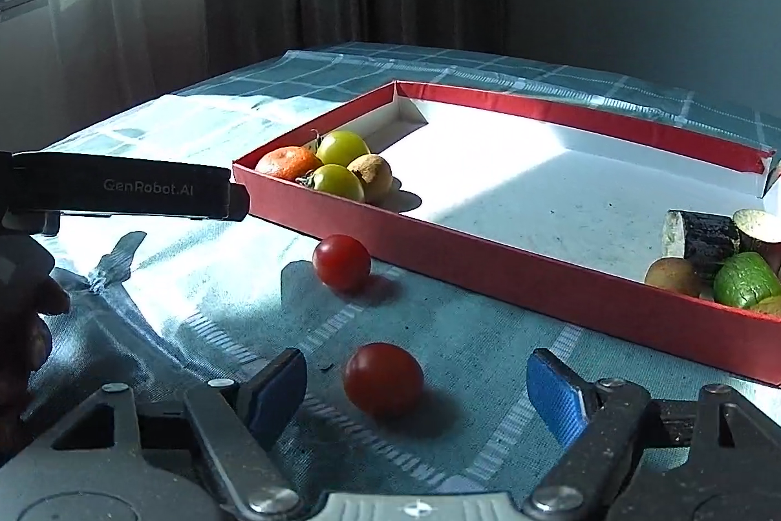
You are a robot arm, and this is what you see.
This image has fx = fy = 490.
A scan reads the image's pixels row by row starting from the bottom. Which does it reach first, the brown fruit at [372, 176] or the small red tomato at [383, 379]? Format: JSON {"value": "the small red tomato"}
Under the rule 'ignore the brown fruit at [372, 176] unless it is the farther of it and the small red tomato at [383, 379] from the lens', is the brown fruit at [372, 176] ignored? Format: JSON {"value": "no"}
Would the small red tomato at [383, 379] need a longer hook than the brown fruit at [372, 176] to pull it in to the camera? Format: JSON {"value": "no"}
